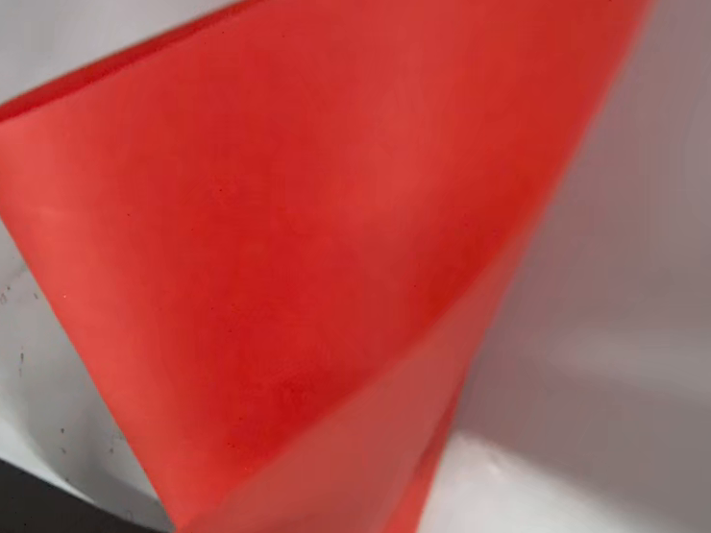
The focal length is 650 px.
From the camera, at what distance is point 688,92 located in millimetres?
86

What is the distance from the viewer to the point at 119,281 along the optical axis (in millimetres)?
91

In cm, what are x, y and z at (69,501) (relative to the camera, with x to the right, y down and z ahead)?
(-6.3, 4.9, 12.9)

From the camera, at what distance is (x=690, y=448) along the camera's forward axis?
0.098 meters

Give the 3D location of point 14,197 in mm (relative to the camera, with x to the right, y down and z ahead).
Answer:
(-48, -9, 83)

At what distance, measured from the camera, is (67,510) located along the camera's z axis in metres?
0.128

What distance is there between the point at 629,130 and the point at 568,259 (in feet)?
0.057

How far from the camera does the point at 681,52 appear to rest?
85mm

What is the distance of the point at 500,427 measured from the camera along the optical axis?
0.110 m

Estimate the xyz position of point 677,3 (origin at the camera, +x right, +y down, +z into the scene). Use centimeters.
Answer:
(3.4, -2.7, 8.4)

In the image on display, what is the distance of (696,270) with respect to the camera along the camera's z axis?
0.300ft

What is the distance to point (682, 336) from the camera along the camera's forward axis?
0.094 meters

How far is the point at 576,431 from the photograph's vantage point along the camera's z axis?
10.5cm
